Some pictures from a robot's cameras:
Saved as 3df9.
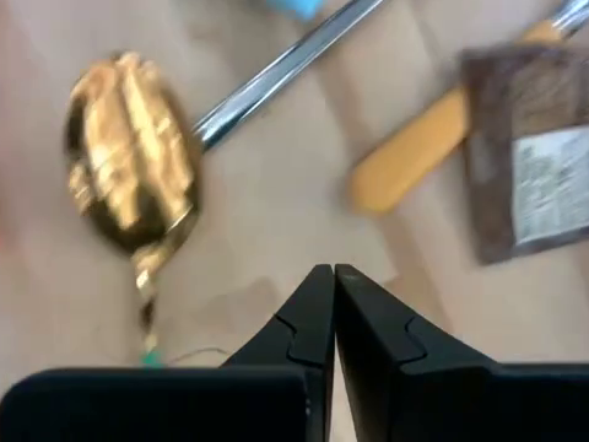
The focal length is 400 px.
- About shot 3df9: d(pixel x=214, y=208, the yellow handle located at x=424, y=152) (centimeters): 8
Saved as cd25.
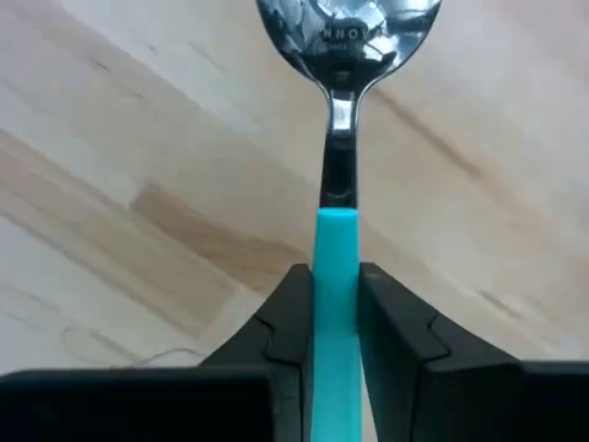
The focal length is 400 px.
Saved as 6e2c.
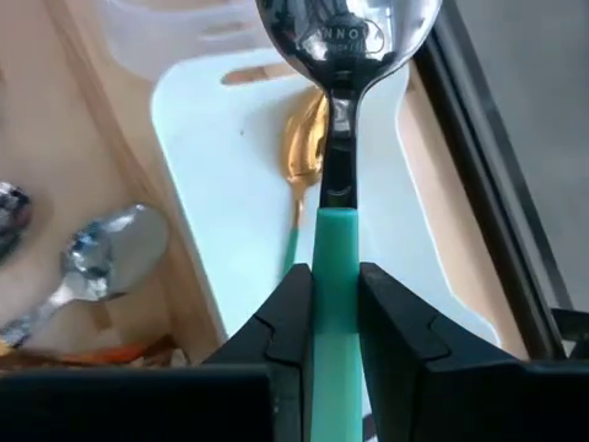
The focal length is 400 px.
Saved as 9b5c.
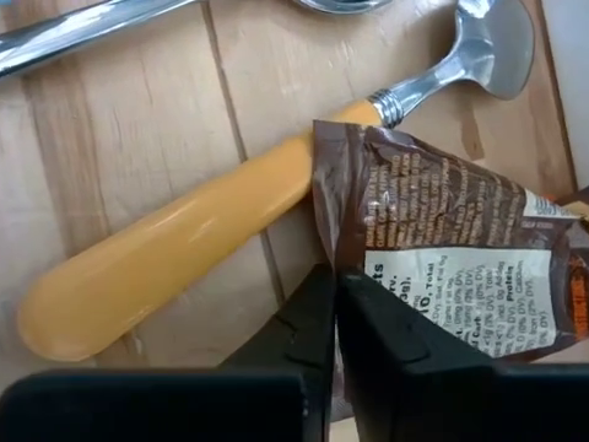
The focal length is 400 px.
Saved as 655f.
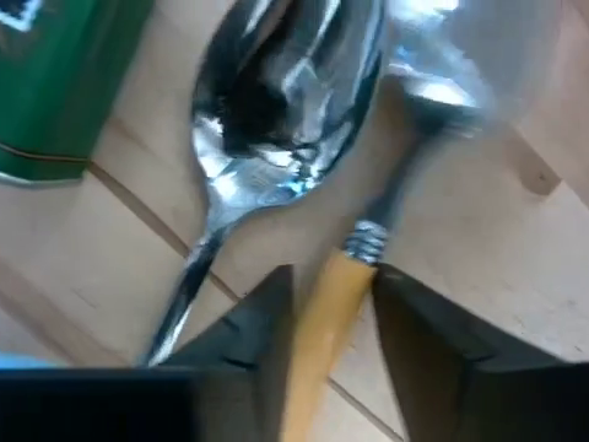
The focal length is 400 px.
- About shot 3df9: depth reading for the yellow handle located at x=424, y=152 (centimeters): 14
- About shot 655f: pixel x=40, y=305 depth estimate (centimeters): 10
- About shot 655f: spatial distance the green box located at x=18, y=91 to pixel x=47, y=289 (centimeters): 5
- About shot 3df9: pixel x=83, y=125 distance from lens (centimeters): 11
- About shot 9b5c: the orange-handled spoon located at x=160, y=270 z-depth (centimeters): 8
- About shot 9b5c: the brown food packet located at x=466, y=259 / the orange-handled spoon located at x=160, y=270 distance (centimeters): 8
